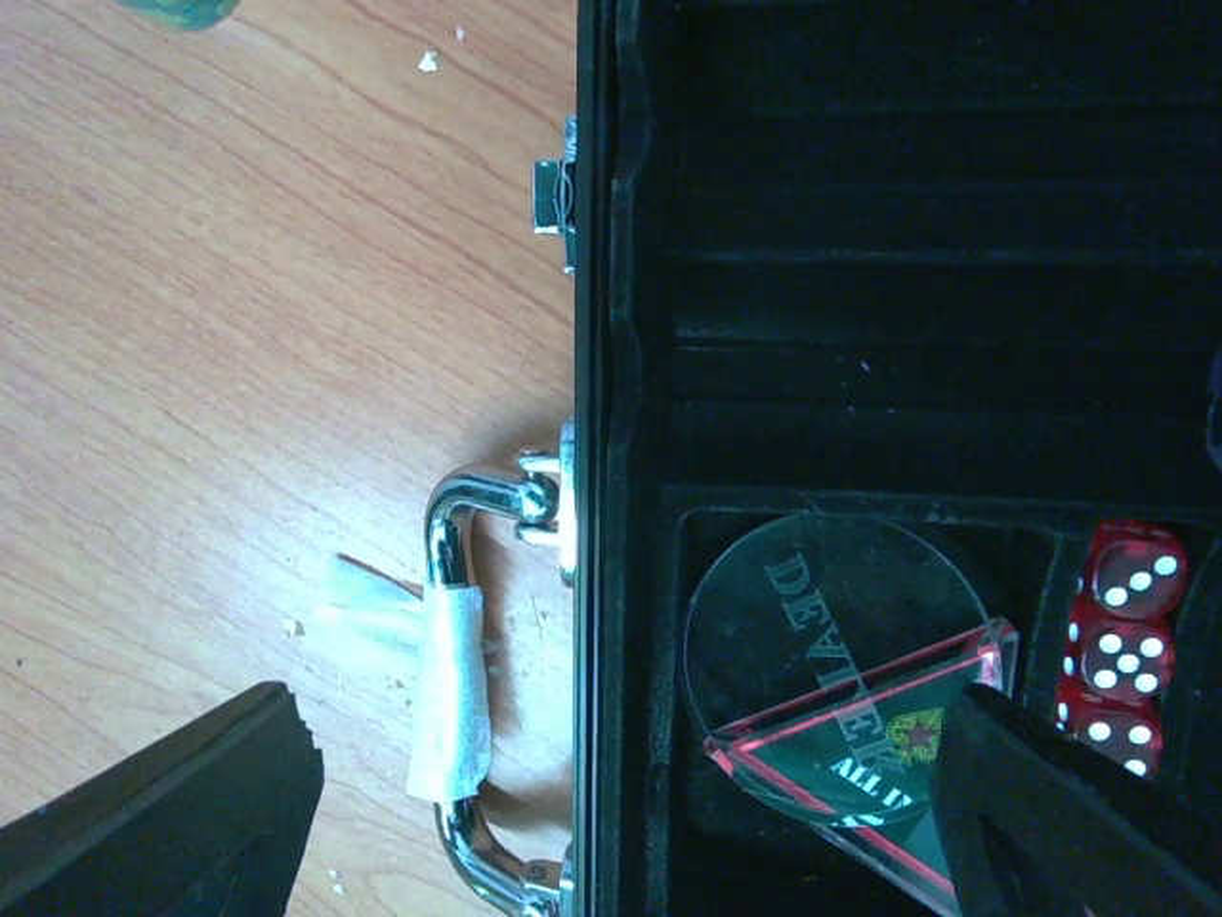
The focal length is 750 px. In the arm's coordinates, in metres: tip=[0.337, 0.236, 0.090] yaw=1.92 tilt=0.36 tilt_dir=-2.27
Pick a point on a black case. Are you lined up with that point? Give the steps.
Black case: pixel (902, 243)
Spot straight below the gripper: (670, 595)
Gap right in the image ≈ 0.040 m
Gap up in the image ≈ 0.066 m
Image right, in the arm's axes = (cos(yaw), sin(yaw)) = (cos(1.92), sin(1.92)) = (-0.342, 0.940)
Image up, in the arm's axes = (-sin(yaw), cos(yaw)) = (-0.940, -0.342)
Move = gap right × image right + gap up × image up = 0.040 × (-0.342, 0.940) + 0.066 × (-0.940, -0.342) = (-0.076, 0.015) m
Goal = tip + move = (0.337, 0.236) + (-0.076, 0.015) = (0.261, 0.251) m
Distance to move = √((-0.076)² + 0.015²) = 0.077 m
Lined up (within 0.02 m)? 0.077 ≥ 0.02, so no
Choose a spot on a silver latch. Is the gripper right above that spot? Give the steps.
Silver latch: pixel (554, 172)
Spot straight below the gripper: (670, 595)
Gap right in the image ≈ -0.021 m
Gap up in the image ≈ 0.078 m
Image right, in the arm's axes = (cos(yaw), sin(yaw)) = (cos(1.92), sin(1.92)) = (-0.342, 0.940)
Image up, in the arm's axes = (-sin(yaw), cos(yaw)) = (-0.940, -0.342)
Move = gap right × image right + gap up × image up = -0.021 × (-0.342, 0.940) + 0.078 × (-0.940, -0.342) = (-0.066, -0.046) m
Goal = tip + move = (0.337, 0.236) + (-0.066, -0.046) = (0.271, 0.190) m
Distance to move = √((-0.066)² + (-0.046)²) = 0.080 m
Lined up (within 0.02 m)? 0.080 ≥ 0.02, so no
